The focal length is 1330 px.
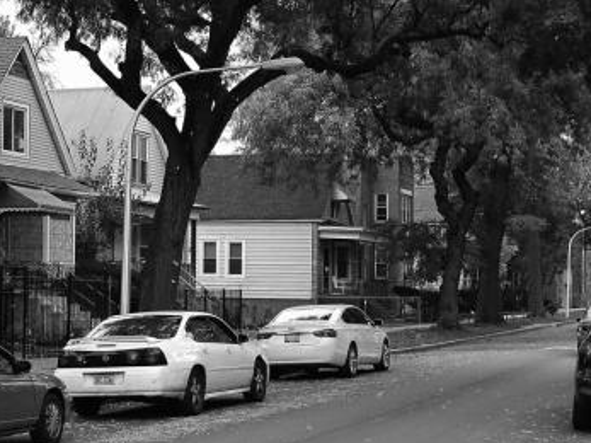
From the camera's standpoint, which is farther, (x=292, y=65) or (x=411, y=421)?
(x=292, y=65)

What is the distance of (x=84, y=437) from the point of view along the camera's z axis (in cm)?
1596

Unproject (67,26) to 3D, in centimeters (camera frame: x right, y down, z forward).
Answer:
(-469, -401, 2706)

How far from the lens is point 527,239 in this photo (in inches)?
2711

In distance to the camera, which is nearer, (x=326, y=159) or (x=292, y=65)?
(x=292, y=65)

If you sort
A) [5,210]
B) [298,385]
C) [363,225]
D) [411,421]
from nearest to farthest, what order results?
[411,421]
[298,385]
[5,210]
[363,225]

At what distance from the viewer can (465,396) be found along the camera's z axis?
2154cm

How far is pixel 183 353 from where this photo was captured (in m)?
18.4

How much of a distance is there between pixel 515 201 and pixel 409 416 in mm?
38715

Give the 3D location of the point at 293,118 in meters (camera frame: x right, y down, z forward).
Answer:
(-0.07, -3.38, 43.74)

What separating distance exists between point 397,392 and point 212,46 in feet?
26.9

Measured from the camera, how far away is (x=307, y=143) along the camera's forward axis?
44.2 metres

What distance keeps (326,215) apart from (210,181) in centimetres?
617

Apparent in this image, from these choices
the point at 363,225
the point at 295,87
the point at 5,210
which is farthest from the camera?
the point at 363,225

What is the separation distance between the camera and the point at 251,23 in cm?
2956

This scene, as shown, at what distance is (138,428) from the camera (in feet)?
55.7

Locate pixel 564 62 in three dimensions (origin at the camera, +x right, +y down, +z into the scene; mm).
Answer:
(4507, -2678, 22745)

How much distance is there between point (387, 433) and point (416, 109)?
25.8 m

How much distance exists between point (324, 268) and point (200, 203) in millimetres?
6710

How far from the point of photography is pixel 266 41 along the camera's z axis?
29737 millimetres

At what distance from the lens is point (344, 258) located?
202 ft

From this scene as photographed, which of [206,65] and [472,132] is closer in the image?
[206,65]

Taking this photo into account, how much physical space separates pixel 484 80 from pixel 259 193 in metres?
24.5
